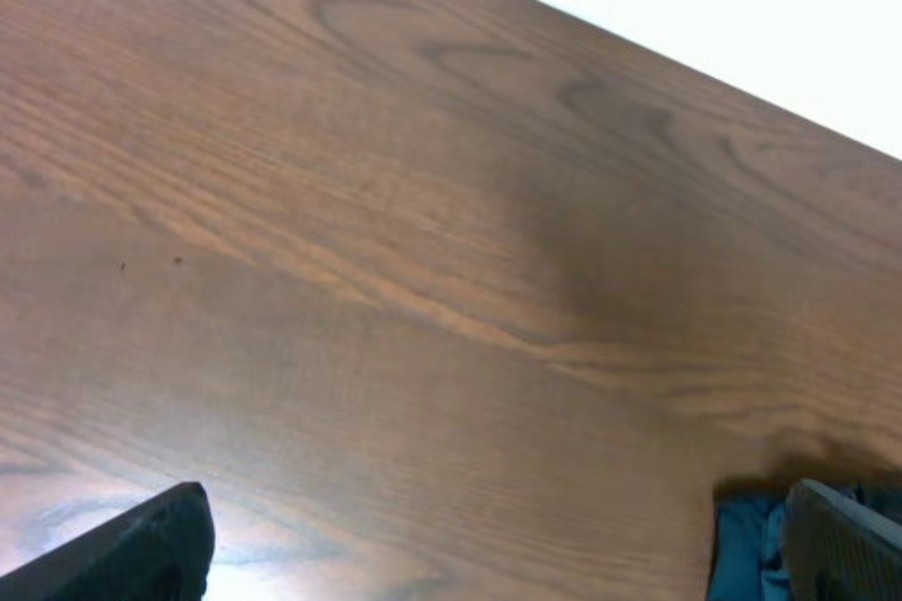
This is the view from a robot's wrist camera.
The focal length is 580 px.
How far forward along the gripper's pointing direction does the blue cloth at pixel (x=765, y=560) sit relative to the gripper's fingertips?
9.9 inches

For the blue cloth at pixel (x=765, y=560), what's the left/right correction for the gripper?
8.2 inches right

